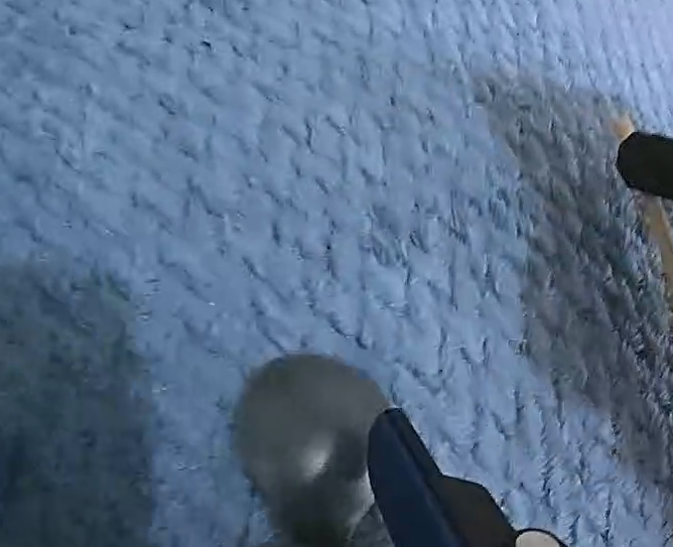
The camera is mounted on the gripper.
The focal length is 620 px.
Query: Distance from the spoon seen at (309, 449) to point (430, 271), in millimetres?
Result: 60mm
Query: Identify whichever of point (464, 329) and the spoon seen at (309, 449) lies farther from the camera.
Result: point (464, 329)
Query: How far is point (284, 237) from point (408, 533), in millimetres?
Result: 82mm
